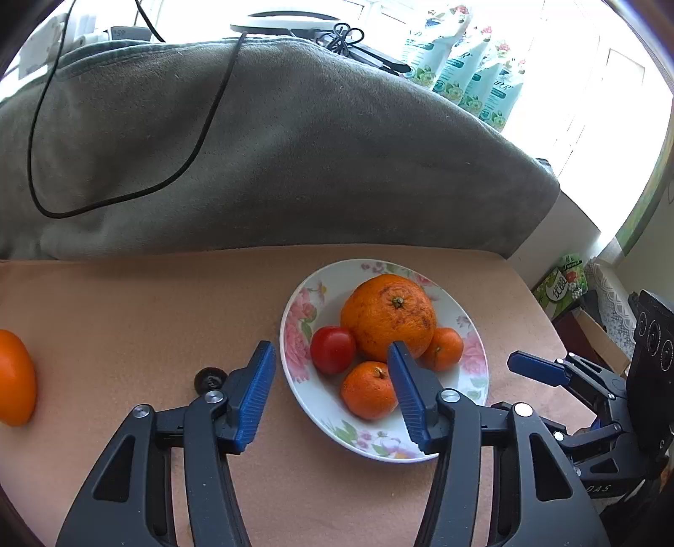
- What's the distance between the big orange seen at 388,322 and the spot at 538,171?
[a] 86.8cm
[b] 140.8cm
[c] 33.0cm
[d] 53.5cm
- [c] 33.0cm
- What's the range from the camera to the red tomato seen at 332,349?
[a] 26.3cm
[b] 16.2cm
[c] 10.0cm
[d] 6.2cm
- [b] 16.2cm
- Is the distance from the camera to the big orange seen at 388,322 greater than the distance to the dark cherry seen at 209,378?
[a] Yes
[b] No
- [a] Yes
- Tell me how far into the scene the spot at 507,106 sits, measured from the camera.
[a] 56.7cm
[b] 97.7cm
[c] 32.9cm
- [c] 32.9cm
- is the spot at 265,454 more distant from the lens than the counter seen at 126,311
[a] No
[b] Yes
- [a] No
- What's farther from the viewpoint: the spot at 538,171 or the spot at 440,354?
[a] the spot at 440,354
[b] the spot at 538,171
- [b] the spot at 538,171
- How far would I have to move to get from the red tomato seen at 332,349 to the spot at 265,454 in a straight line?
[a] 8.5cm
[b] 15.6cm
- [a] 8.5cm
